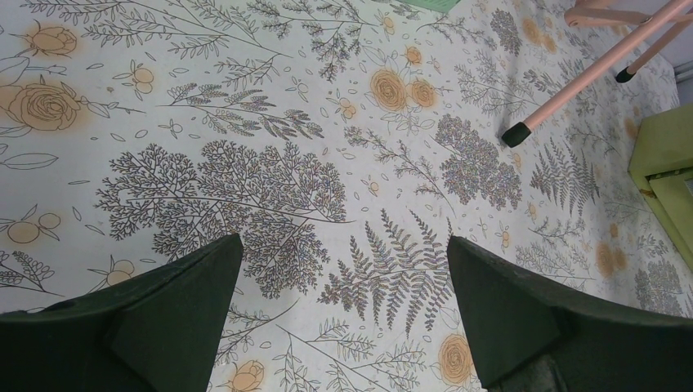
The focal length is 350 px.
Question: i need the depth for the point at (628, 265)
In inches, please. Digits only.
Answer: 19

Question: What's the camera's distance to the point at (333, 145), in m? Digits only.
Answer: 0.27

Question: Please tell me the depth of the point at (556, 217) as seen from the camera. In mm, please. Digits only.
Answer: 411

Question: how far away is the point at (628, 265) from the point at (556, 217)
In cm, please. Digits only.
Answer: 17

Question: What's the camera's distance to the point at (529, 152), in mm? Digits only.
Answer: 409

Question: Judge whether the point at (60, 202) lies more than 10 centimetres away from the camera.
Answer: Yes.

